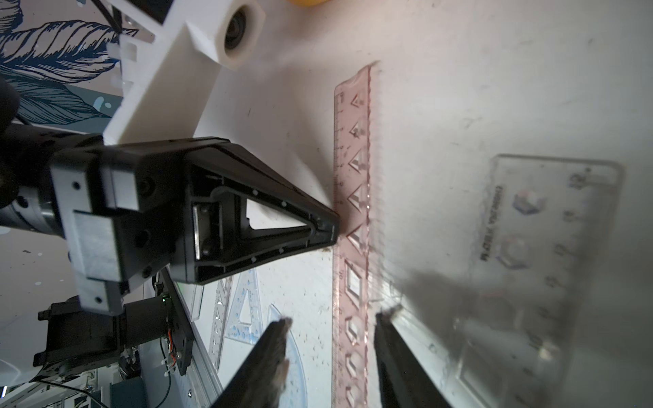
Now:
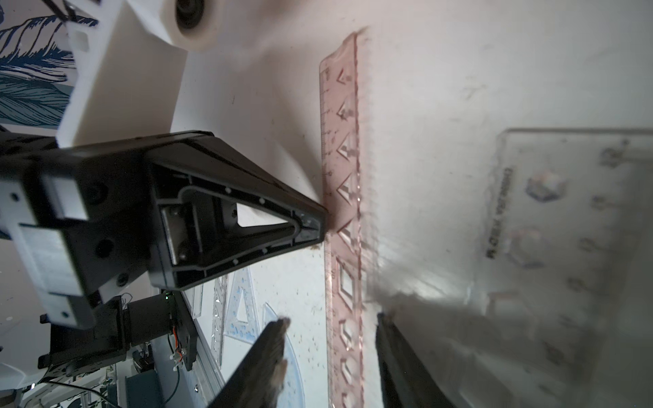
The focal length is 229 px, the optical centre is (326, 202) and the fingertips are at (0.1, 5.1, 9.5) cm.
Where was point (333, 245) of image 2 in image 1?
[342, 248]
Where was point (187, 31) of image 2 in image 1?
[229, 51]
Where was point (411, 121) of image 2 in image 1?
[417, 142]
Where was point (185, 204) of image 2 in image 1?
[214, 203]
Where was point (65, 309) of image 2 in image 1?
[99, 295]
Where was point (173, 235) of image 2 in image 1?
[200, 231]
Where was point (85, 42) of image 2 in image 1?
[134, 53]
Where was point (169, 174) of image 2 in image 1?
[202, 175]
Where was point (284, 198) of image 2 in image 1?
[303, 202]
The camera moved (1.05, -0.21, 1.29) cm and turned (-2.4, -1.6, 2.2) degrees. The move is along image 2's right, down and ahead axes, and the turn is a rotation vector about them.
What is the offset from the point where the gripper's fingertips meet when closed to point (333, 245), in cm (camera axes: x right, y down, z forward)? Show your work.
Same point in image 1: (342, 248)
Lens distortion: small
Corrected for the turn = (342, 248) rotated by (2.4, 1.6, -2.2) degrees = (350, 237)
Shift in x = 350 - 333 = 17 px
Pixels from centre = 350 - 326 = 24 px
Depth = (focal length * move right - pixels from centre * move ahead) / shift = (229 * 1.05 - 24 * 1.29) / 17 = (240.45 - 30.96) / 17 = 209.49 / 17 = 12.3 cm
Right of the camera ≈ 0.4 cm
Down from the camera ≈ 2.1 cm
From the fingertips = (right, down, depth) - fingertips = (0.4, 2.1, 12.3) - (0.1, 5.1, 9.5) = (0.3, -3.0, 2.8) cm
Would closing now pinch that exact spot? no
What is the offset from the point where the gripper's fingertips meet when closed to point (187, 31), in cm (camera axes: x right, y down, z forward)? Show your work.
Same point in image 1: (229, 51)
Lens distortion: small
Corrected for the turn = (229, 51) rotated by (2.4, 1.6, -2.2) degrees = (228, 43)
Shift in x = 228 - 187 = 41 px
Pixels from centre = 228 - 326 = -98 px
Depth = (focal length * move right - pixels from centre * move ahead) / shift = (229 * 1.05 - (-98) * 1.29) / 41 = (240.45 - (-126.42)) / 41 = 366.87 / 41 = 8.9 cm
Right of the camera ≈ -5.4 cm
Down from the camera ≈ -6.2 cm
From the fingertips = (right, down, depth) - fingertips = (-5.4, -6.2, 8.9) - (0.1, 5.1, 9.5) = (-5.5, -11.3, -0.6) cm
Would closing now pinch that exact spot? no
